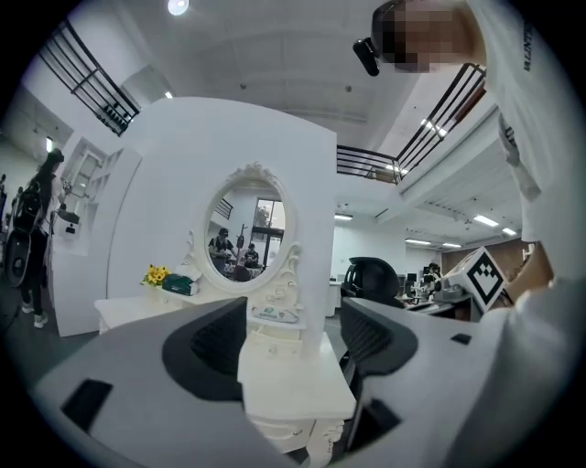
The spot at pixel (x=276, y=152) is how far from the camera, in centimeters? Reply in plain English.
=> 82.6 cm or so.
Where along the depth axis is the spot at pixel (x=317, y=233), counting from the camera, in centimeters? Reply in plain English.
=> Somewhere near 70.9 cm.
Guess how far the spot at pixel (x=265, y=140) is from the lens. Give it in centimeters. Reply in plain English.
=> Its depth is about 85.5 cm.
